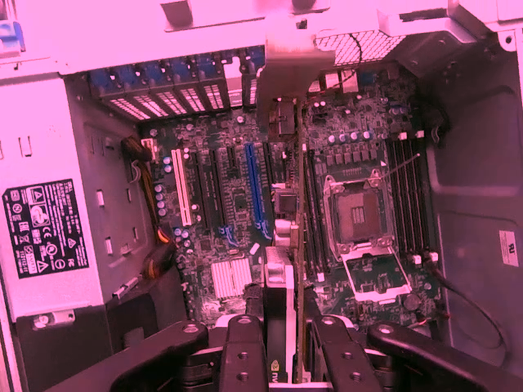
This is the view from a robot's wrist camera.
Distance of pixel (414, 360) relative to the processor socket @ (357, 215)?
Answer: roughly 11.9 in
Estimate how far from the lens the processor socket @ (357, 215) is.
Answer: roughly 15.0 in
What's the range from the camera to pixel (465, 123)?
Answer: roughly 12.2 in
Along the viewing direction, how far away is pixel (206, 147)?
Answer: roughly 14.7 in
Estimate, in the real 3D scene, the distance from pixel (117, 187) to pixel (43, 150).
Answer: roughly 3.0 in
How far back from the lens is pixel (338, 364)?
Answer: roughly 3.1 in
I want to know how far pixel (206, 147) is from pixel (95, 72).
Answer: roughly 5.9 in
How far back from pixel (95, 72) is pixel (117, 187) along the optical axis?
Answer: roughly 1.9 in
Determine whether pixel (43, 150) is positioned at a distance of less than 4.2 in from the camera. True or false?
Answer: false
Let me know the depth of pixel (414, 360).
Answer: roughly 3.5 in
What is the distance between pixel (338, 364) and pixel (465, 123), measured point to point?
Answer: roughly 12.3 in
